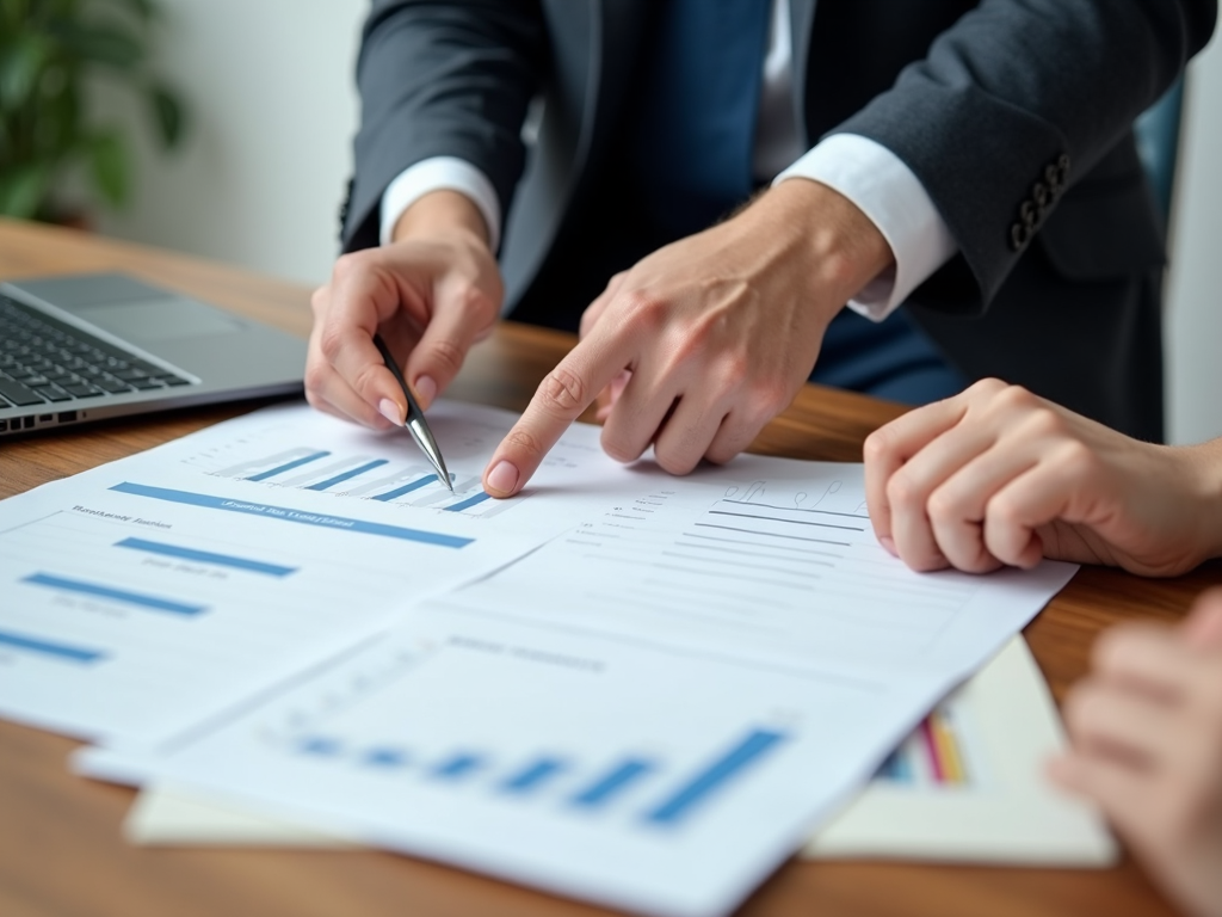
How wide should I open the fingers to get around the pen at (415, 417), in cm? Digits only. 1.0
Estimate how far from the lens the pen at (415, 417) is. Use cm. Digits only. 89.3
